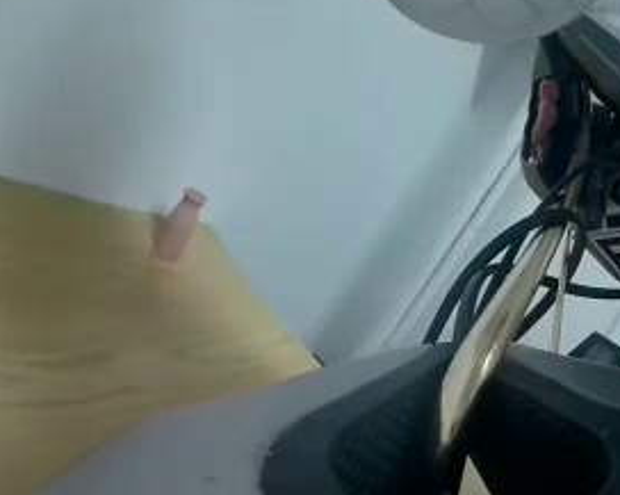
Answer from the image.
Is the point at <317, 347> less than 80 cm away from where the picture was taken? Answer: no
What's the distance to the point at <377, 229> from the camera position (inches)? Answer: Somewhere near 58.7 in.
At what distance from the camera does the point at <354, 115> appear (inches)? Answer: Its depth is about 37.2 in.
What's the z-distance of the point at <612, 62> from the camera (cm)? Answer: About 12.8 cm.
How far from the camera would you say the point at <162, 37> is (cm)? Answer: Depth: 53.9 cm.
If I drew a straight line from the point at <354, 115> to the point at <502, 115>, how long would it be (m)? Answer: The distance is about 0.795 m.
